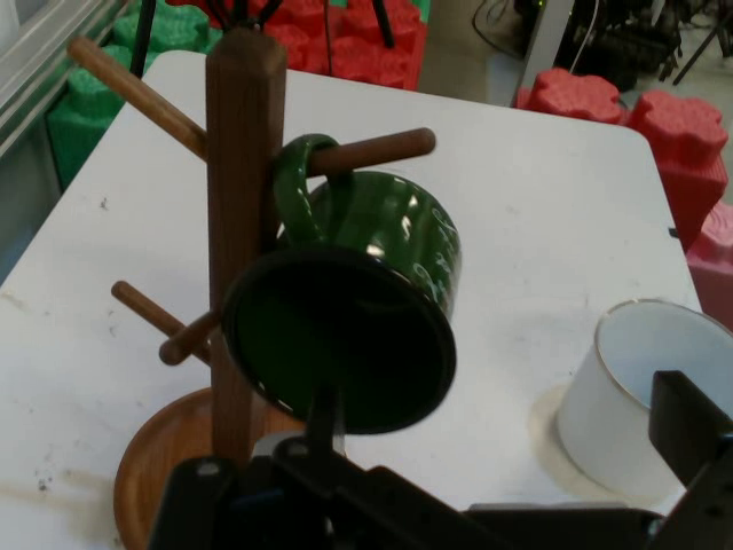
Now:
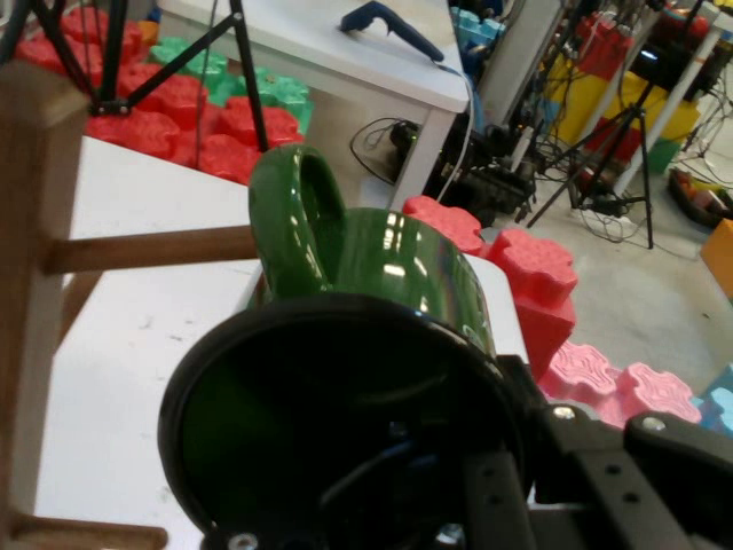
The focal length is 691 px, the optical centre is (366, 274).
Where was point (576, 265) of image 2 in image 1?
[725, 121]
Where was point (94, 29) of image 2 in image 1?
out of view
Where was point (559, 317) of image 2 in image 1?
[710, 178]
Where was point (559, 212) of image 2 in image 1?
[709, 63]
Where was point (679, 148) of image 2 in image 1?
out of view
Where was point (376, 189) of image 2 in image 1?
[504, 67]
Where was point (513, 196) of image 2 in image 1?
[656, 52]
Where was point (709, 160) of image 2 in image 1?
out of view
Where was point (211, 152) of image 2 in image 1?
[340, 56]
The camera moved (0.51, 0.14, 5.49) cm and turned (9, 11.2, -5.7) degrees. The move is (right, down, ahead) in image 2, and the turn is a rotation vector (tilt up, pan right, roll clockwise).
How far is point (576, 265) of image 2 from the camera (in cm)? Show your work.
In image 1: (725, 121)
Lens distortion: small
With the camera's turn undone = (725, 121) rotated by (-9, -11.2, 5.7) degrees = (570, 266)
Parallax in x = 570 - 576 = -6 px, too small to triangulate
Estimated depth ≈ 225.0 cm
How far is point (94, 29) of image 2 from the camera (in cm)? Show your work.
In image 1: out of view, so can't triangulate
Estimated depth ≈ 105.4 cm
